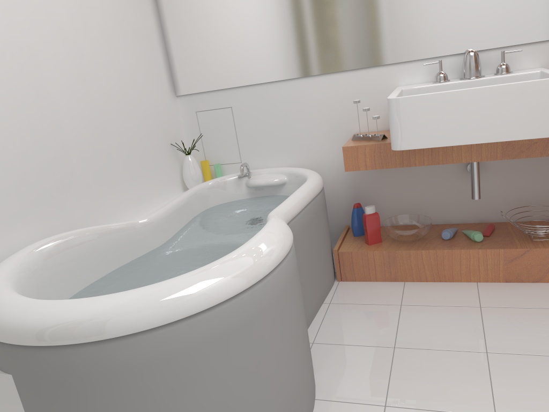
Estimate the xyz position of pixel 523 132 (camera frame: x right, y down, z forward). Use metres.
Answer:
(0.95, -0.28, 1.82)

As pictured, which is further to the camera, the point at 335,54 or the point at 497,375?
the point at 335,54

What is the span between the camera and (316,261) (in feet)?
7.26

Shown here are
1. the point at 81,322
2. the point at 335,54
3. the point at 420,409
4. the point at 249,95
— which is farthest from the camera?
the point at 249,95

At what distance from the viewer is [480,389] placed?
1.58 meters

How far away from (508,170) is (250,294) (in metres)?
1.73

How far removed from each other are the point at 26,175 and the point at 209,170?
4.04 ft

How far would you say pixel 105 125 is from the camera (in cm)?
224

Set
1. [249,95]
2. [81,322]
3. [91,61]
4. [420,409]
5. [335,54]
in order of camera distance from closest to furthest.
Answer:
1. [81,322]
2. [420,409]
3. [91,61]
4. [335,54]
5. [249,95]

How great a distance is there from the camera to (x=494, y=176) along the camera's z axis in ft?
7.95

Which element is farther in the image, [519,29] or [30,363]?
[519,29]

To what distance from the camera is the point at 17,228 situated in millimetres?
1760

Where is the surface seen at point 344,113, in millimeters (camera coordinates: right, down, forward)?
(377, -498, 2562)

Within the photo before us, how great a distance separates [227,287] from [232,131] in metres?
1.73

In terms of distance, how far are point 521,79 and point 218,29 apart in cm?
156

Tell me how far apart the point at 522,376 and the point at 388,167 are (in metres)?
1.02

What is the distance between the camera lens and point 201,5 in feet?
8.57

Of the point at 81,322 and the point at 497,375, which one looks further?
the point at 497,375

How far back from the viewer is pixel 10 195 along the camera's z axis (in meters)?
1.74

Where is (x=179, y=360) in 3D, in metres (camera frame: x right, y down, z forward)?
(-0.23, 0.38, 1.16)

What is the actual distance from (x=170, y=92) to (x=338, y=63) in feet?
3.26

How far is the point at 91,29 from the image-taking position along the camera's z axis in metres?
2.19

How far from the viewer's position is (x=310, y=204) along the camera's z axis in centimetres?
217
